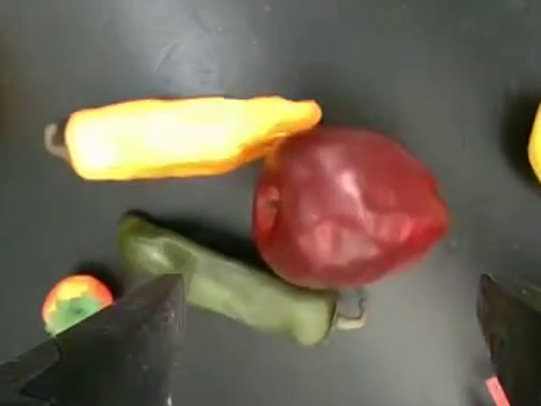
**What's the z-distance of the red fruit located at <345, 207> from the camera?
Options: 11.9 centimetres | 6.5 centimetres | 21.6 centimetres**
21.6 centimetres

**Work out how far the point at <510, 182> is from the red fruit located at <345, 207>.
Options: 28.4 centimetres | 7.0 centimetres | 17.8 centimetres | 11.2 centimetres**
11.2 centimetres

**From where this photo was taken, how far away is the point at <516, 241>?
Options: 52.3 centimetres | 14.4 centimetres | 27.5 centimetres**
27.5 centimetres

